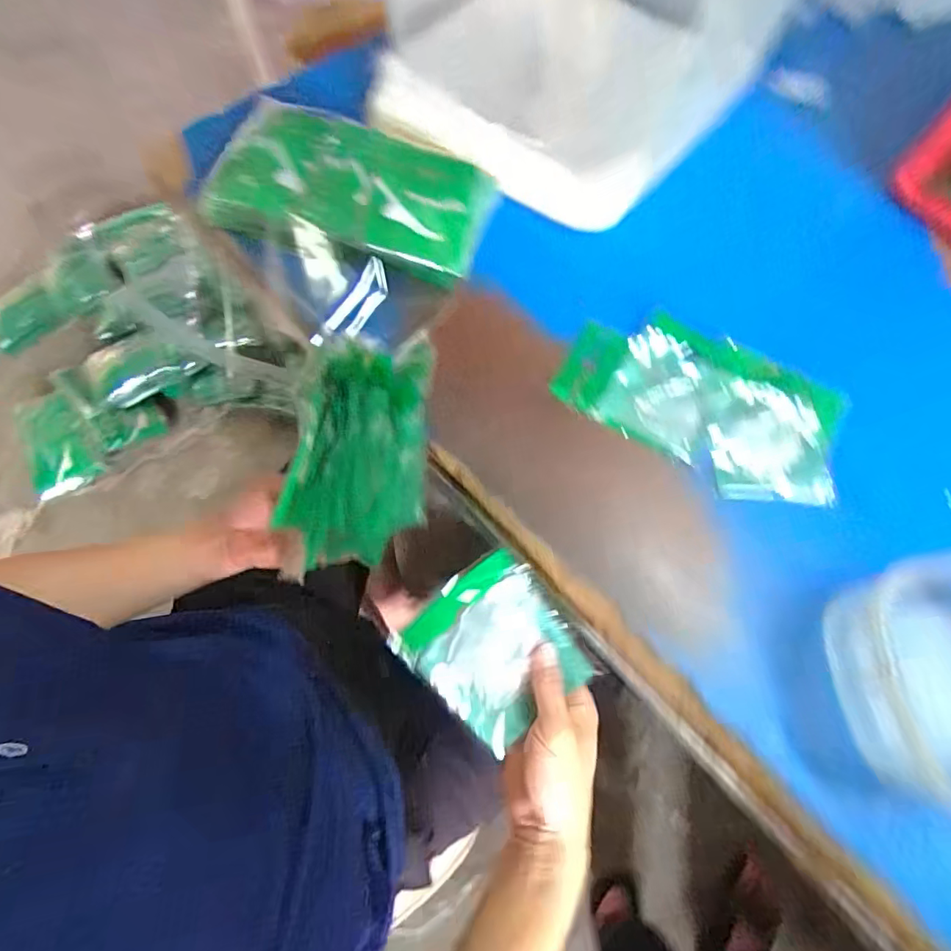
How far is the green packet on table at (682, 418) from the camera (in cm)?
48.5
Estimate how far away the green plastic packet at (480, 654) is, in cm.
38.4
